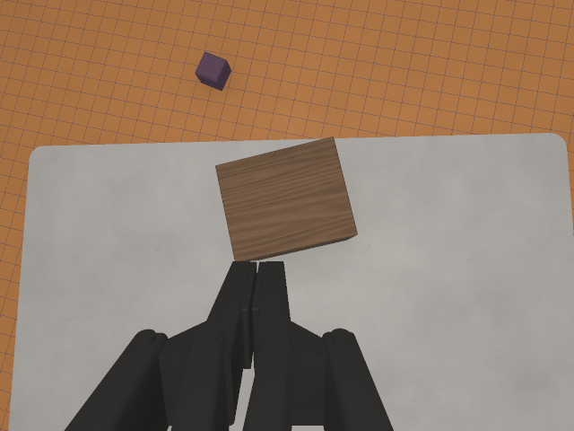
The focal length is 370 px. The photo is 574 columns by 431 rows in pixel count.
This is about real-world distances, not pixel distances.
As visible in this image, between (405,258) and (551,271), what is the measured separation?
0.367ft

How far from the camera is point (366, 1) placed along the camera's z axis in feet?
1.080

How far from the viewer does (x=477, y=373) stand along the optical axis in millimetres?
287

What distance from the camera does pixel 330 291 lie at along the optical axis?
0.303 meters

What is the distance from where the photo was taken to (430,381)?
289 millimetres

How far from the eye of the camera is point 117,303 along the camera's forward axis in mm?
319

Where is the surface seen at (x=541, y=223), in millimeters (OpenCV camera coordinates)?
(203, 6, 294)

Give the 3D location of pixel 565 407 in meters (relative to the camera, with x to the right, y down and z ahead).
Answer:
(0.211, 0.145, 0.279)

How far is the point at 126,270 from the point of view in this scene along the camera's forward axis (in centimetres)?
32.1

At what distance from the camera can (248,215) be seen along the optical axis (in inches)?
8.85

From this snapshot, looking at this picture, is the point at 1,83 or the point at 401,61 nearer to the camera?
the point at 401,61

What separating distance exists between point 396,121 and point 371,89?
0.036m

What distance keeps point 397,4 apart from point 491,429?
359mm

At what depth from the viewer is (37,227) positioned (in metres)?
0.333

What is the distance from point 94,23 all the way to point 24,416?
35.9 cm

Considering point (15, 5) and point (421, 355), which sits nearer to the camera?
point (421, 355)

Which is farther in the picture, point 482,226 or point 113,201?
point 113,201

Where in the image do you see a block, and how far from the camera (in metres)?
[286,201], 0.224 metres
